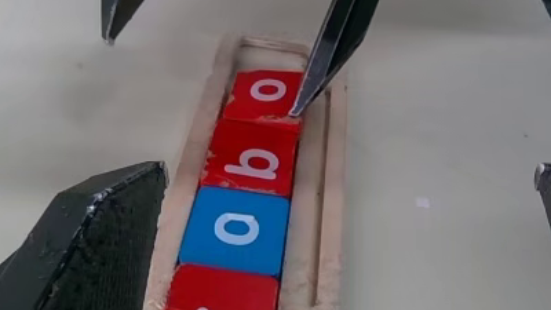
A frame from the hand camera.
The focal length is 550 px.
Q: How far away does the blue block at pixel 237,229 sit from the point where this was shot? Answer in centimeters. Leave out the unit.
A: 17.6
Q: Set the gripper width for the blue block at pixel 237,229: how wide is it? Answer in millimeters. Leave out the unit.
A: 31
